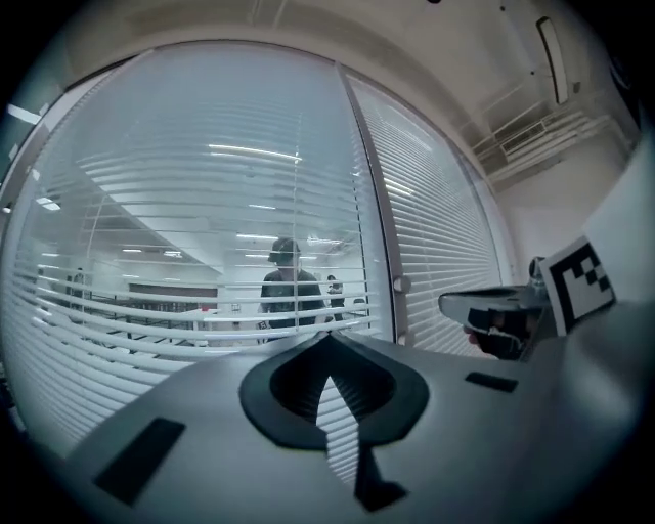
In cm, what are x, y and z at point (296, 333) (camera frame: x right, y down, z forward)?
(-4.1, 9.5, 18.7)

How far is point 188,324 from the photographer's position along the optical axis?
141 millimetres

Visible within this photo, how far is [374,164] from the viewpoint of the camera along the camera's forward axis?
319mm

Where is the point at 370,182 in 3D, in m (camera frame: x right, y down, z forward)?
(0.091, -0.164, 0.300)

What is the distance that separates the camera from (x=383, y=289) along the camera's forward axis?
25.1 cm

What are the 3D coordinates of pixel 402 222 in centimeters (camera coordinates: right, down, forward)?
(16.7, -8.4, 32.0)

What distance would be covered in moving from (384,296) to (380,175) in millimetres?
259

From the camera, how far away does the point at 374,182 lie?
0.985 feet

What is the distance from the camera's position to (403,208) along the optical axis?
334mm

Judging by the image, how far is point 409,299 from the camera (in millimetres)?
278

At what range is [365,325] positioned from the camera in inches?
9.05

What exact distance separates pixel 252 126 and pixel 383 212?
1.018 feet

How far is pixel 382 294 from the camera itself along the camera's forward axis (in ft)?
0.82

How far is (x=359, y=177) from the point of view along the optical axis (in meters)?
0.30
